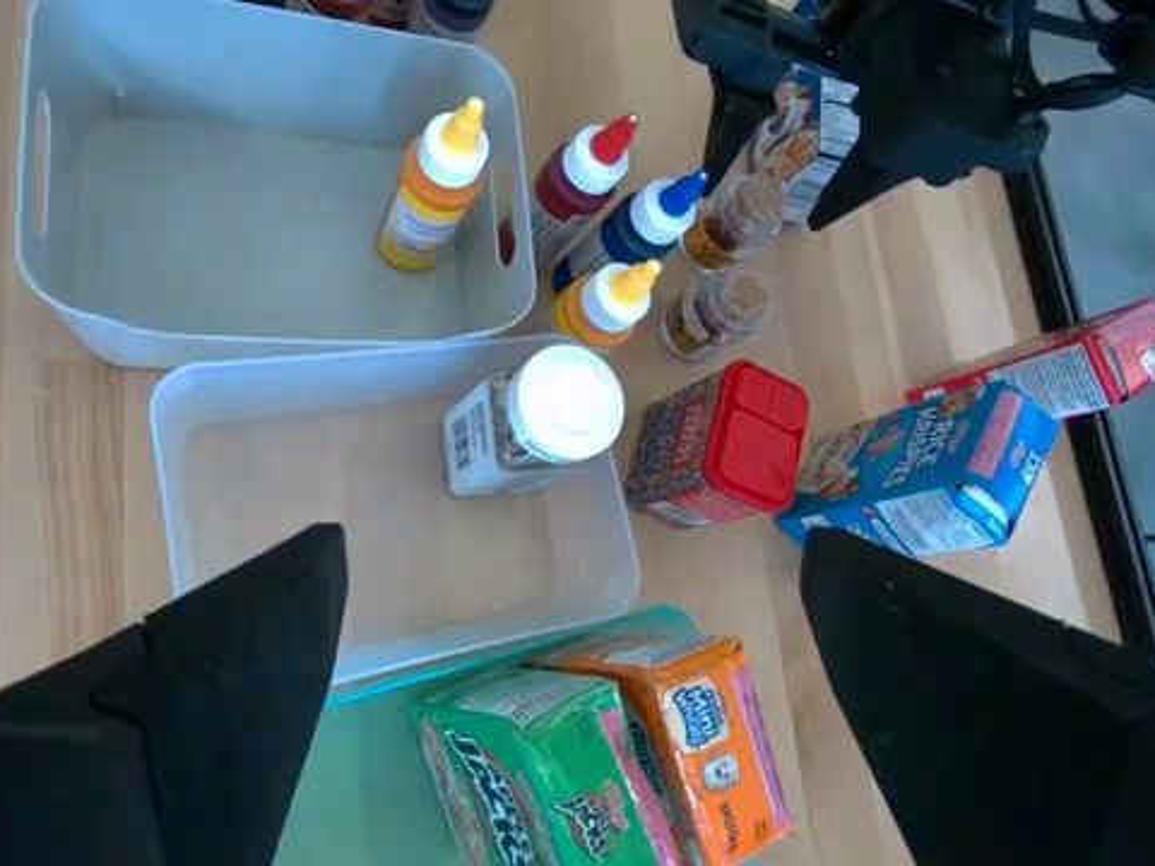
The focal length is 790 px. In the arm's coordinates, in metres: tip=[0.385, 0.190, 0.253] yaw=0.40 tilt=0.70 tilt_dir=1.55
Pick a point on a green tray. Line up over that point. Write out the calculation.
Green tray: pixel (364, 816)
Spot straight below the gripper: (340, 619)
Gap right in the image ≈ 0.015 m
Gap up in the image ≈ -0.082 m
Image right, in the arm's axes = (cos(yaw), sin(yaw)) = (cos(0.40), sin(0.40)) = (0.921, 0.389)
Image up, in the arm's axes = (-sin(yaw), cos(yaw)) = (-0.389, 0.921)
Move = gap right · image right + gap up · image up = 0.015 · (0.921, 0.389) + (-0.082) · (-0.389, 0.921) = (0.046, -0.070) m
Target = tip + move = (0.385, 0.190) + (0.046, -0.070) = (0.431, 0.120) m
Length of the move = √(0.046² + (-0.070)²) = 0.084 m
Lined up already (within 0.02 m)? 0.084 ≥ 0.02, so no
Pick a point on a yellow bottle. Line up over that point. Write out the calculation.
Yellow bottle: pixel (451, 147)
Spot straight below the gripper: (340, 619)
Gap right in the image ≈ 0.019 m
Gap up in the image ≈ 0.180 m
Image right, in the arm's axes = (cos(yaw), sin(yaw)) = (cos(0.40), sin(0.40)) = (0.921, 0.389)
Image up, in the arm's axes = (-sin(yaw), cos(yaw)) = (-0.389, 0.921)
Move = gap right · image right + gap up · image up = 0.019 · (0.921, 0.389) + 0.180 · (-0.389, 0.921) = (-0.053, 0.173) m
Target = tip + move = (0.385, 0.190) + (-0.053, 0.173) = (0.332, 0.363) m
Length of the move = √((-0.053)² + 0.173²) = 0.181 m
Lined up already (within 0.02 m)? 0.181 ≥ 0.02, so no
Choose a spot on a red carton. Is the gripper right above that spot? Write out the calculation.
Red carton: pixel (1086, 364)
Spot straight below the gripper: (340, 619)
Gap right in the image ≈ 0.365 m
Gap up in the image ≈ 0.132 m
Image right, in the arm's axes = (cos(yaw), sin(yaw)) = (cos(0.40), sin(0.40)) = (0.921, 0.389)
Image up, in the arm's axes = (-sin(yaw), cos(yaw)) = (-0.389, 0.921)
Move = gap right · image right + gap up · image up = 0.365 · (0.921, 0.389) + 0.132 · (-0.389, 0.921) = (0.285, 0.264) m
Target = tip + move = (0.385, 0.190) + (0.285, 0.264) = (0.670, 0.454) m
Length of the move = √(0.285² + 0.264²) = 0.388 m
Lined up (within 0.02 m)? 0.388 ≥ 0.02, so no
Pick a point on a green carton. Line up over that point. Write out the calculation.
Green carton: pixel (547, 797)
Spot straight below the gripper: (340, 619)
Gap right in the image ≈ 0.052 m
Gap up in the image ≈ -0.057 m
Image right, in the arm's axes = (cos(yaw), sin(yaw)) = (cos(0.40), sin(0.40)) = (0.921, 0.389)
Image up, in the arm's axes = (-sin(yaw), cos(yaw)) = (-0.389, 0.921)
Move = gap right · image right + gap up · image up = 0.052 · (0.921, 0.389) + (-0.057) · (-0.389, 0.921) = (0.070, -0.032) m
Target = tip + move = (0.385, 0.190) + (0.070, -0.032) = (0.455, 0.158) m
Length of the move = √(0.070² + (-0.032)²) = 0.077 m
Lined up already (within 0.02 m)? 0.077 ≥ 0.02, so no
